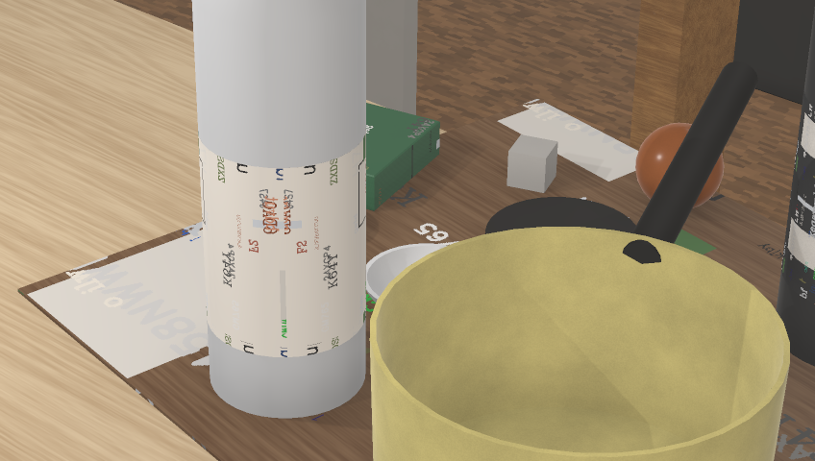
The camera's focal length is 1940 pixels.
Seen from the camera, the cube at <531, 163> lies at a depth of 127.2 centimetres.
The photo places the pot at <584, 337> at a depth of 103.8 centimetres.
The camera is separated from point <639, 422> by 105.0 centimetres.
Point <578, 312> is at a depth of 103.2 centimetres.
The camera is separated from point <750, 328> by 96.6 centimetres.
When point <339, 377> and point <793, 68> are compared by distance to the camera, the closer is point <339, 377>.
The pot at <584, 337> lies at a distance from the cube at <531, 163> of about 25.5 centimetres.
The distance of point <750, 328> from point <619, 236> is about 8.6 centimetres.
